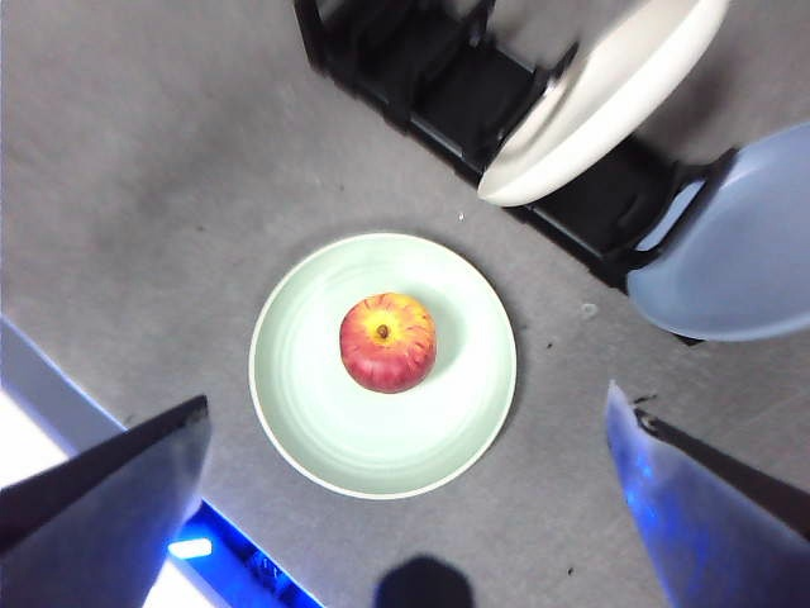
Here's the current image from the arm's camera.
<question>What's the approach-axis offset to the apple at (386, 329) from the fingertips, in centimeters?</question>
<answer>23.8</answer>
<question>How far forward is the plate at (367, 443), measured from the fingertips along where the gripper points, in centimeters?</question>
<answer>24.6</answer>
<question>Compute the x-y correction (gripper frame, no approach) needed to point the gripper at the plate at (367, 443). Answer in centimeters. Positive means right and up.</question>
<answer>[-3.5, -18.2]</answer>
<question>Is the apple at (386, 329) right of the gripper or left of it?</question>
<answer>left</answer>
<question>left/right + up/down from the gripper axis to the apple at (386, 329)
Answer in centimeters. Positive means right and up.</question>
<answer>[-1.9, -8.5]</answer>
